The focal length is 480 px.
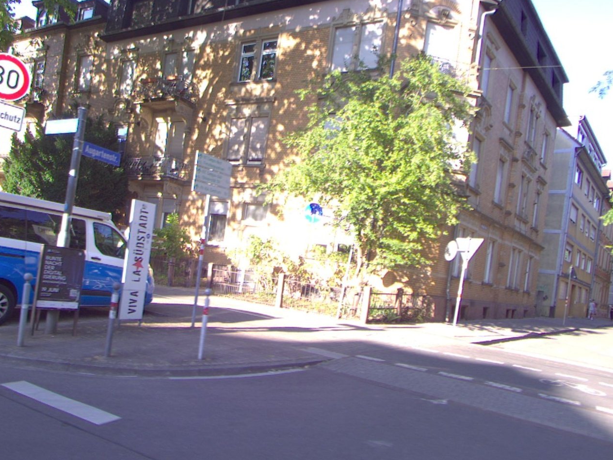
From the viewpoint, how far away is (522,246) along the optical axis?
83.9 ft

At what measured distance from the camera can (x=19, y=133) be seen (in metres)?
6.47

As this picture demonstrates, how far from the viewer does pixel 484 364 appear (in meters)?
9.40

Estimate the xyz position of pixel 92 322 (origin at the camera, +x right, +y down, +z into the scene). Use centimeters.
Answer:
(-411, 171, 886)

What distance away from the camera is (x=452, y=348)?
11582 mm

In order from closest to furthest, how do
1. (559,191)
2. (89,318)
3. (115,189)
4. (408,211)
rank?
(89,318) → (408,211) → (115,189) → (559,191)

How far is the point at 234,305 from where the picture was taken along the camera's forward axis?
1471 centimetres

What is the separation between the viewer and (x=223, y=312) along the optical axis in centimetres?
1262

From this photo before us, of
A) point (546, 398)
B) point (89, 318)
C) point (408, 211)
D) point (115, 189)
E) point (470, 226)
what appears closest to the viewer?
point (546, 398)

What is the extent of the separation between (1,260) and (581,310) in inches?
1853

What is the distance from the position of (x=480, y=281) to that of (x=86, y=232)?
17442mm

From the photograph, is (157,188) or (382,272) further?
(157,188)

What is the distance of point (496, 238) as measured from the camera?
22.8 meters

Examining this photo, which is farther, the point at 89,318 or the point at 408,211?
the point at 408,211

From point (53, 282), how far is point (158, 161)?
1597 centimetres

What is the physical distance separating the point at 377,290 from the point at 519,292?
1331 cm

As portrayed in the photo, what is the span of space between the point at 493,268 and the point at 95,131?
64.6 ft

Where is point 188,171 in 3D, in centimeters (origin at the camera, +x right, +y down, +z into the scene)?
(-556, -263, 2242)

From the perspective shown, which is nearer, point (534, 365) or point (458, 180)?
point (534, 365)

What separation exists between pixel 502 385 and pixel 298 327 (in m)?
5.21

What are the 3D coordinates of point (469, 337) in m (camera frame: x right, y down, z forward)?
(5.02, 3.21, 14.94)

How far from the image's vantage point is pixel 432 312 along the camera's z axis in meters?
17.3

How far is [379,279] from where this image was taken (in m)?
17.4
